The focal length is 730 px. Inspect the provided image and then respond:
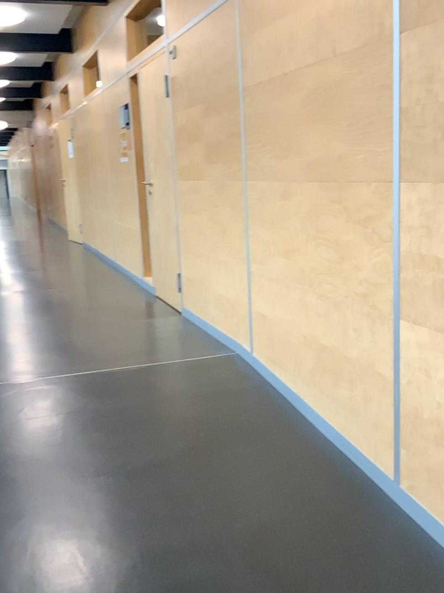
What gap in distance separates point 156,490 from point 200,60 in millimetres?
2832

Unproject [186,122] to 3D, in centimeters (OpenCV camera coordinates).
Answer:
(-24, -117, 491)

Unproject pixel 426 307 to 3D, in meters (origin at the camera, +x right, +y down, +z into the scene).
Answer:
(0.70, 0.04, 2.47)

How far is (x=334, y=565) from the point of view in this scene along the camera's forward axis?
239cm

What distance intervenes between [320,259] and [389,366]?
2.32ft

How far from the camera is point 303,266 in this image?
3.40m

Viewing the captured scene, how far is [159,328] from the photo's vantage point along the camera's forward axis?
494cm

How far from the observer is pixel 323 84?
9.90 feet

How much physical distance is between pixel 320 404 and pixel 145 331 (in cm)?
191

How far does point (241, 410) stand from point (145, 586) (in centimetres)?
142

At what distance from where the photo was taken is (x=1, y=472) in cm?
308

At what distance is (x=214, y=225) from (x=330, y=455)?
6.22 feet

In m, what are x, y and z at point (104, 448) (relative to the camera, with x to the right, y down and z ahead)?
(-0.53, 0.68, 3.29)

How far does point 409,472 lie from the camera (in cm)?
271

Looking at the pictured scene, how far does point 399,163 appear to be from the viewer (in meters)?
2.53

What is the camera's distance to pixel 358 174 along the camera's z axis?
2843 millimetres

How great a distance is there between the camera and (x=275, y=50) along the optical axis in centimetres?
349

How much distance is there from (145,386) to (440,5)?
2.54 m
